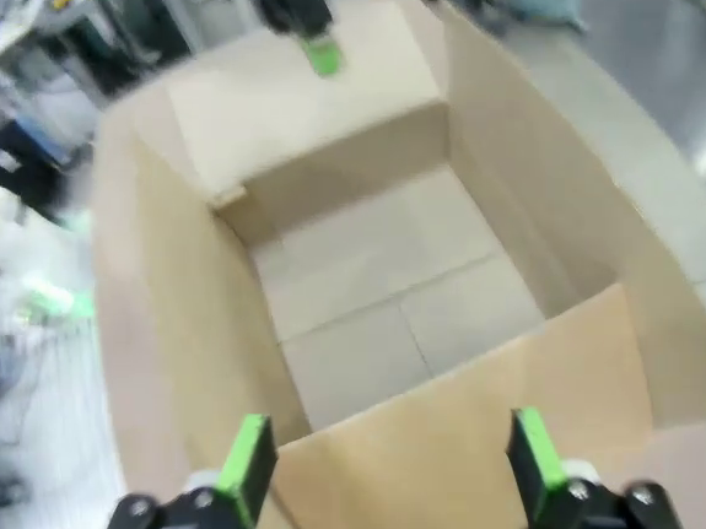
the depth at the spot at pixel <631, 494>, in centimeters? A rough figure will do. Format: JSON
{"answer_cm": 8}
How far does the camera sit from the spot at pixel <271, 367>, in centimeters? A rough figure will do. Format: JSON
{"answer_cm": 39}
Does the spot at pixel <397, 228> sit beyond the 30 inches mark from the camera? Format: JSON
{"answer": false}
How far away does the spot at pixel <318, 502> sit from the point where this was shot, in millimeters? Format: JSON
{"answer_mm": 259}
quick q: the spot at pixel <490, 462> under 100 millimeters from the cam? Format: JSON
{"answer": false}
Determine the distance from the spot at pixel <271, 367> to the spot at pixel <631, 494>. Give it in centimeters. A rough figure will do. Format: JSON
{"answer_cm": 34}
